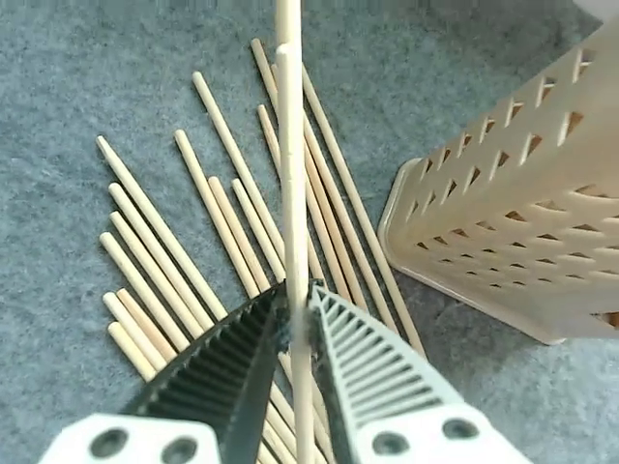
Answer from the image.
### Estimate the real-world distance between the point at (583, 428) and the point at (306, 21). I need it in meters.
Taking depth into account, the point at (583, 428) and the point at (306, 21) are 0.301 m apart.

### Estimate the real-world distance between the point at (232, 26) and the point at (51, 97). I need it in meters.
Taking depth into account, the point at (232, 26) and the point at (51, 97) are 0.104 m apart.

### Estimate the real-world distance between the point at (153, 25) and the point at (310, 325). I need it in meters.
Taking depth into account, the point at (153, 25) and the point at (310, 325) are 0.198 m apart.

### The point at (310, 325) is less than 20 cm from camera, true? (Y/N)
Y

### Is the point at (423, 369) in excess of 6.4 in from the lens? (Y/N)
N

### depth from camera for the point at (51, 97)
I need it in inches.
The estimated depth of the point at (51, 97) from the camera is 8.2 in.

